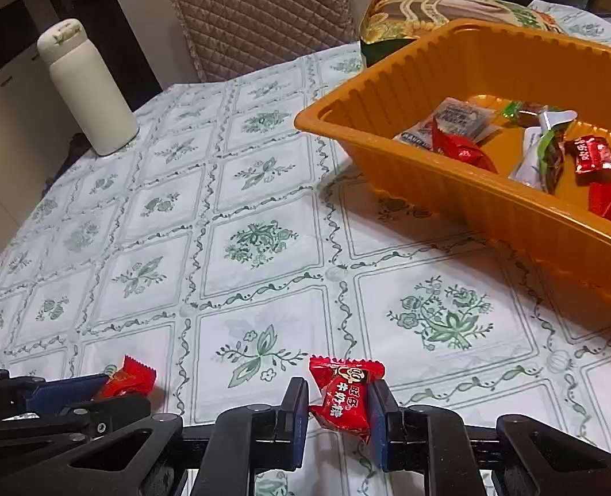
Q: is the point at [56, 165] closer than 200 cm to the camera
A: no
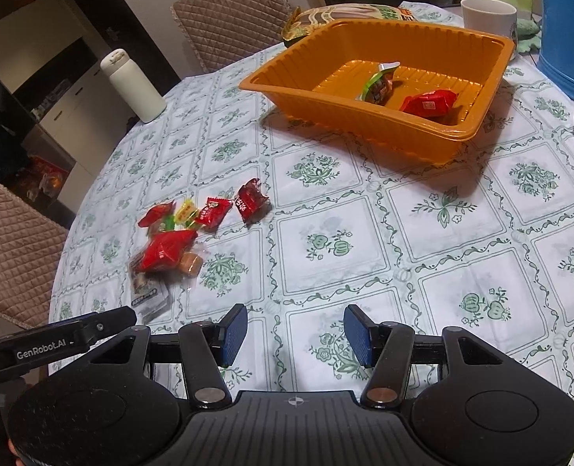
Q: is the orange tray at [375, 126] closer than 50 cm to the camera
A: yes
